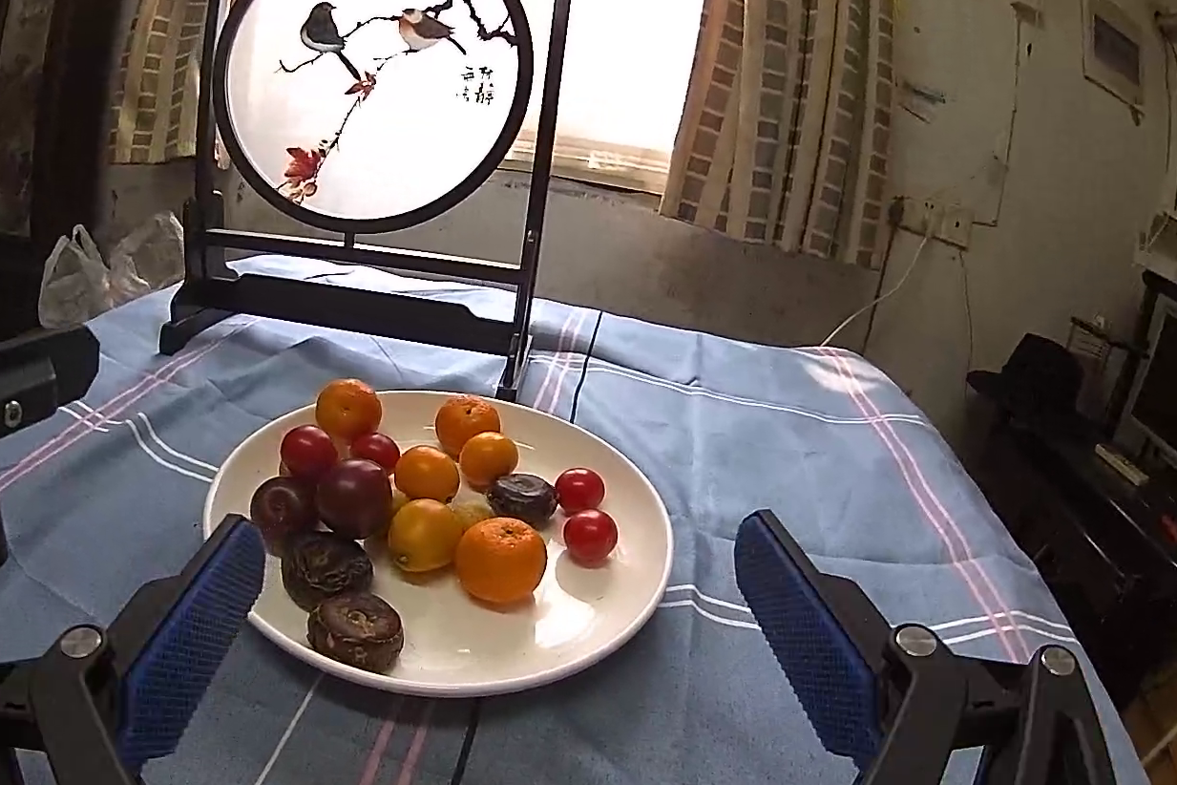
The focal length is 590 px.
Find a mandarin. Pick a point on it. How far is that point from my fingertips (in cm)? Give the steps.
Where the fingertips would meet: pixel (507, 514), depth ≈ 12.9 cm
Mandarin: pixel (347, 410), depth ≈ 36.3 cm
Forward = object depth − fingertip depth = 36.3 − 12.9 = 23.4 cm
Right of the fingertips ≈ -9.9 cm
Down from the fingertips ≈ 0.0 cm
Straight-line distance = √(forward² + right² + down²) = √(23.4² + (-9.9)² + 0.0²) = 25.4 cm
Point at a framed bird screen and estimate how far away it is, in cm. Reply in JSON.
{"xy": [384, 85], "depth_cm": 47.4}
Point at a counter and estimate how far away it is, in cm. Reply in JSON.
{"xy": [737, 467], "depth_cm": 43.5}
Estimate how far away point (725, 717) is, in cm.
21.8
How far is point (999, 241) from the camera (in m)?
0.936
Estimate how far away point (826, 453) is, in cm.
46.0
